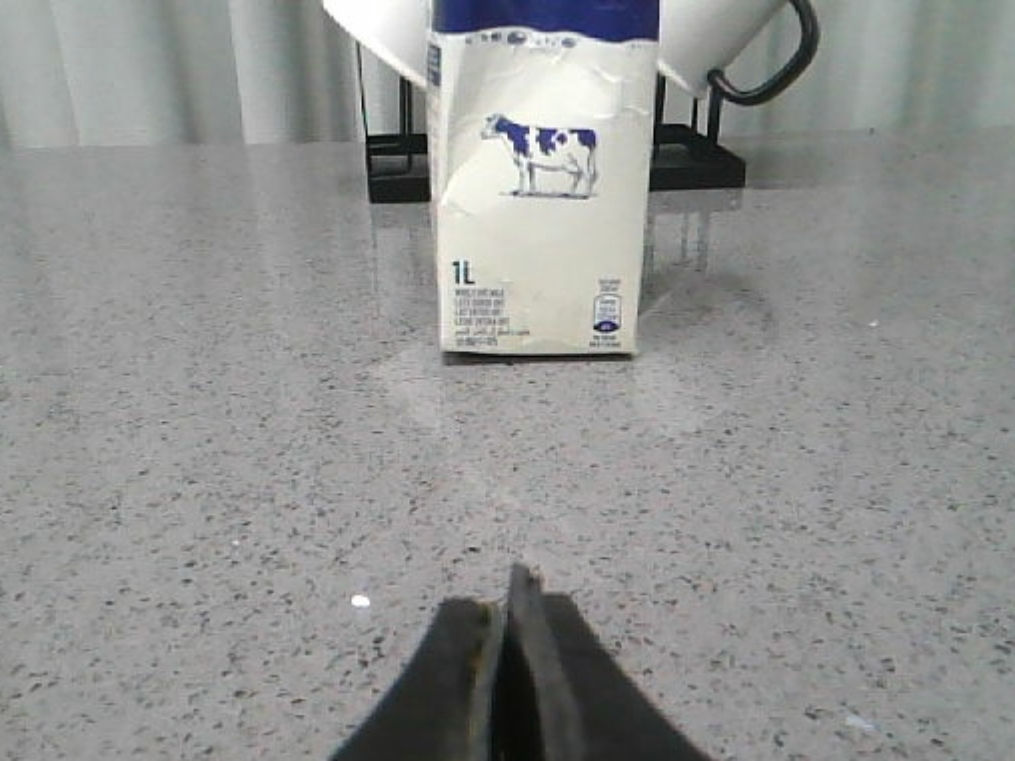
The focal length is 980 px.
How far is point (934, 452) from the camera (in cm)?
29.8
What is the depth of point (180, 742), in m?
0.196
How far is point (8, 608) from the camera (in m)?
0.236
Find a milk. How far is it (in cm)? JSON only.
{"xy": [540, 84], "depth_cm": 31.6}
